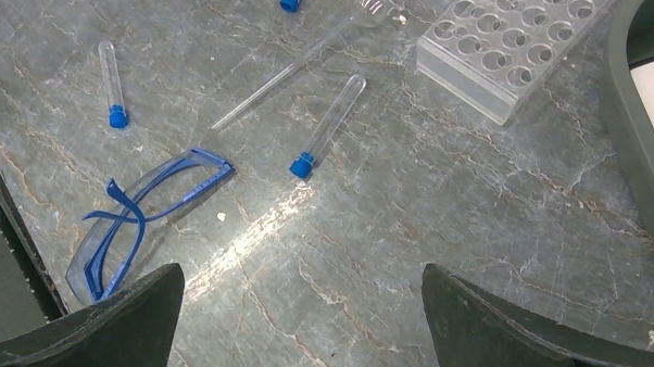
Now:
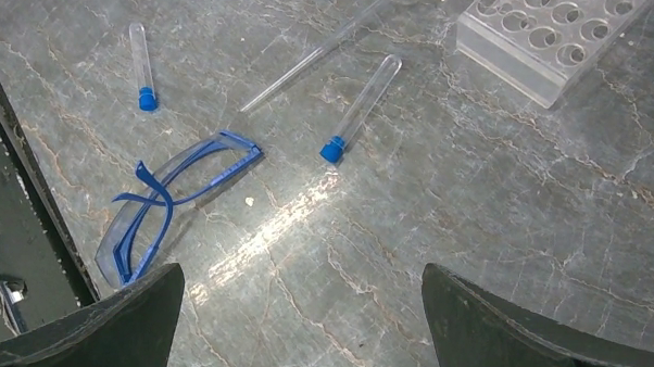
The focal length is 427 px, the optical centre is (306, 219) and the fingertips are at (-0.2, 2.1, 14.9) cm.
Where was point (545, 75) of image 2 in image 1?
[498, 95]
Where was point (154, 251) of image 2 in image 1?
[126, 268]
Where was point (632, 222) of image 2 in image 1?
[580, 230]
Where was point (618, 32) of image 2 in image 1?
[561, 55]
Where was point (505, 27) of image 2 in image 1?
[460, 50]
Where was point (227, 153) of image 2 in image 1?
[198, 169]
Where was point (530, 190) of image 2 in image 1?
[488, 202]
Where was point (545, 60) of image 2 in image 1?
[498, 81]
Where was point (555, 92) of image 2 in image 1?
[508, 111]
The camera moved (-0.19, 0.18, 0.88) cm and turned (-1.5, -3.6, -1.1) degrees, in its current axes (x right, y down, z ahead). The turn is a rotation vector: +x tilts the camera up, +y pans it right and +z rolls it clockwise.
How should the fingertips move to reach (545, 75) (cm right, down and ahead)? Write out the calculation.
In image 1: (498, 95)
Lens distortion: small
Without the rotation = (498, 95) rotated by (1.5, 3.6, 1.1) degrees = (536, 83)
Parallax in x = 536 − 545 = -9 px, too small to triangulate
Depth by eye ≈ 24.3 cm
Right of the camera ≈ 13.8 cm
Down from the camera ≈ -8.3 cm
Offset = (right, down, depth) − fingertips = (13.8, -8.3, 24.3) − (-0.2, 2.1, 14.9) = (14.0, -10.4, 9.4) cm
Is that point where the fingertips would close? no
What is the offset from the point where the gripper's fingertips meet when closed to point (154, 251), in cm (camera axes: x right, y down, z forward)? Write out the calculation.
In image 1: (126, 268)
Lens distortion: small
Without the rotation = (126, 268) rotated by (1.5, 3.6, 1.1) degrees = (156, 253)
Parallax in x = 156 − 154 = 2 px, too small to triangulate
Depth by eye ≈ 32.6 cm
Right of the camera = (x − centre x) × depth ÷ focal length = (154 − 306) × 32.6 ÷ 427 = -11.6 cm
Down from the camera = (y − centre y) × depth ÷ focal length = (251 − 219) × 32.6 ÷ 427 = 2.4 cm
Offset = (right, down, depth) − fingertips = (-11.6, 2.4, 32.6) − (-0.2, 2.1, 14.9) = (-11.4, 0.3, 17.7) cm
Is that point where the fingertips would close? no
